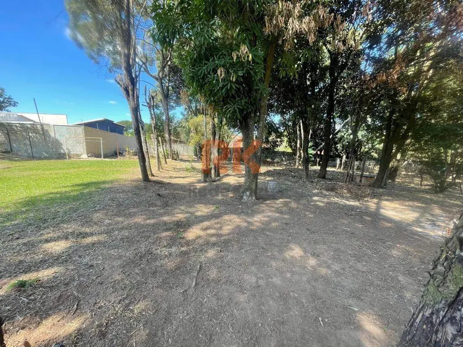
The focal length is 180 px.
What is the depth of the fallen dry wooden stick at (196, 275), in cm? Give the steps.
Edge pixels: (200, 262), (192, 289)
Real size ~ 33.1 cm
Apparent size = sqrt((200 - 192)**2 + (289 - 262)**2) = 28 px
Distance = focal length * real size / apparent size = 180 * 33.1 / 28 = 212.8 cm
